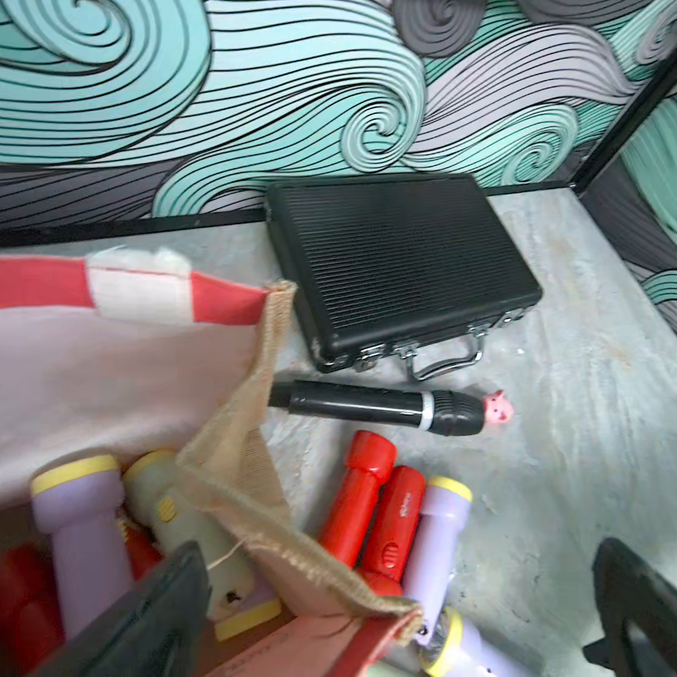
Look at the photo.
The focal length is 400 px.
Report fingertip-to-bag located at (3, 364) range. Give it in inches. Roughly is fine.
About 8 in straight-line.

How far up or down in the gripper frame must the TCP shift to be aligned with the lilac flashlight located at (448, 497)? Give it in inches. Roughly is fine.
Go 8 in down.

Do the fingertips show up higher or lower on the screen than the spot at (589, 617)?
The fingertips are higher in the image.

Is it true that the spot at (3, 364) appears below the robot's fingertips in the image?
No.

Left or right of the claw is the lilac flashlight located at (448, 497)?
Right, I think.

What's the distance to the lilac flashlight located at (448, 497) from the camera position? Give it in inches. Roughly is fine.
The depth is 15 in.

